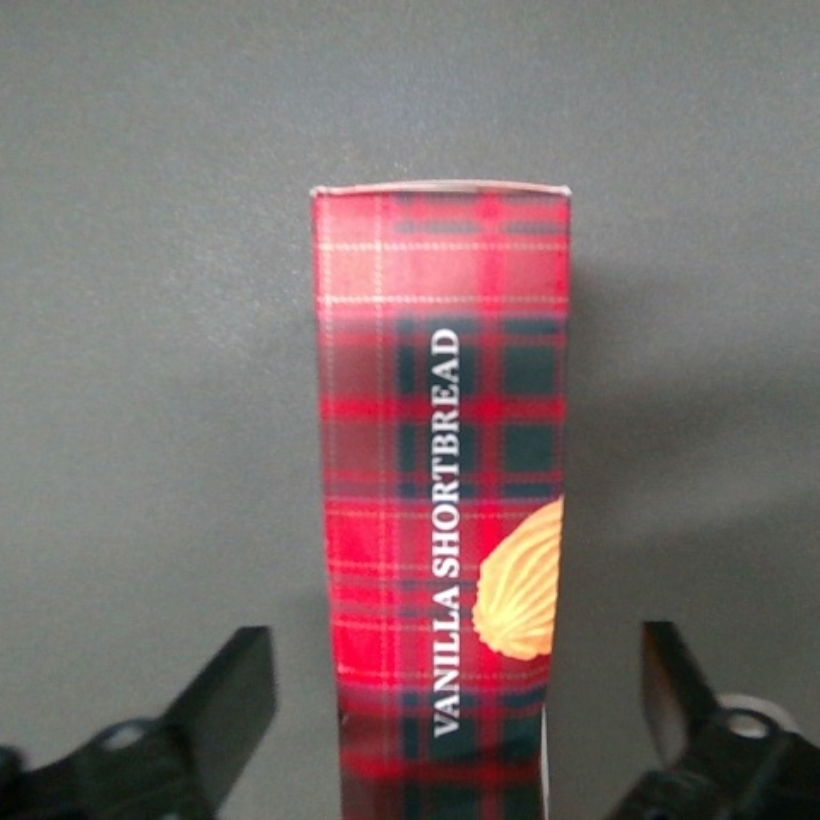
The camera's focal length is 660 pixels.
how far up or down should you move the gripper, in its own frame, to line up on the plaid box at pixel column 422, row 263? Give it in m. Answer: Move 0.09 meters up.
